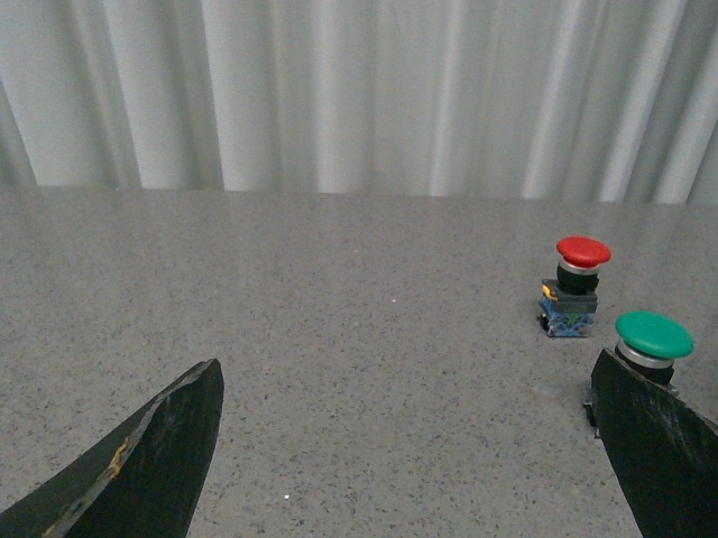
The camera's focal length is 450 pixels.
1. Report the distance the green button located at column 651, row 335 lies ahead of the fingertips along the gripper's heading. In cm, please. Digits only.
11.8
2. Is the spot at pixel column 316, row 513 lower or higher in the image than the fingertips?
lower
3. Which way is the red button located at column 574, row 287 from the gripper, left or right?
right
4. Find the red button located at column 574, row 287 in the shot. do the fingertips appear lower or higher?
lower
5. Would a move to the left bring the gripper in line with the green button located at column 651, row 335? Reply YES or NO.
NO
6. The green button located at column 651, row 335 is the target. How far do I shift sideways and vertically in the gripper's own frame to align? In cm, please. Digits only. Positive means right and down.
(15.3, 8.2)
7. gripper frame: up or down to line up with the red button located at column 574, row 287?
down
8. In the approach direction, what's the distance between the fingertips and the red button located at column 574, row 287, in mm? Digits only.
216
